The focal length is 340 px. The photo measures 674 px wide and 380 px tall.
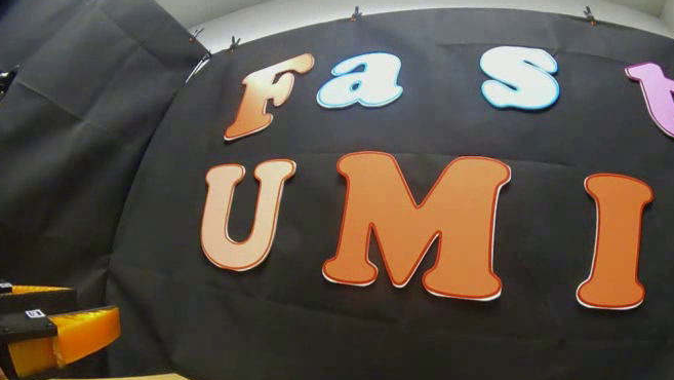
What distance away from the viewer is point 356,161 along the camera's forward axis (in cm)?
62.9

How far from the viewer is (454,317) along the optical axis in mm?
451

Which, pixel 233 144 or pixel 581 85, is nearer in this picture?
pixel 581 85

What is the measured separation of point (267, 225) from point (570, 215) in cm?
57.3

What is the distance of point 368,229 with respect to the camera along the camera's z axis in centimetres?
56.3

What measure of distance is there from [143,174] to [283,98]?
1.782ft

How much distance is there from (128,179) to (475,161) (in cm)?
98.3

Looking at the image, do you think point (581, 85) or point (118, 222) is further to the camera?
point (118, 222)

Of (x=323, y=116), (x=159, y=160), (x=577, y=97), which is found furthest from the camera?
(x=159, y=160)

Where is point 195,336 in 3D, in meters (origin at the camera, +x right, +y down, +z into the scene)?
(-0.351, 0.366, 0.648)

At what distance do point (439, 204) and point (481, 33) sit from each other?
21.39 inches

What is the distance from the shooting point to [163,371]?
645mm

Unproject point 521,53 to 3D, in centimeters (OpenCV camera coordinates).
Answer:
(39.7, -38.3, 60.9)

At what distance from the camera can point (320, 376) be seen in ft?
1.654

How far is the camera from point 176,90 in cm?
111.7

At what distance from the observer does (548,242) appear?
43.0 centimetres

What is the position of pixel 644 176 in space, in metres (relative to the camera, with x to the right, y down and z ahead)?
(0.536, -0.067, 0.391)

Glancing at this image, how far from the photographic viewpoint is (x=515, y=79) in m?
0.583

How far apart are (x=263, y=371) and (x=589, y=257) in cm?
65.7

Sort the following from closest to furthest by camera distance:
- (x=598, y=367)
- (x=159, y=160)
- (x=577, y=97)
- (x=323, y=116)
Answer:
1. (x=598, y=367)
2. (x=577, y=97)
3. (x=323, y=116)
4. (x=159, y=160)

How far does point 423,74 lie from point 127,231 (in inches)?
36.72

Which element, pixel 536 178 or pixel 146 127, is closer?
pixel 536 178

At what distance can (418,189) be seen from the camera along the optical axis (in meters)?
0.556
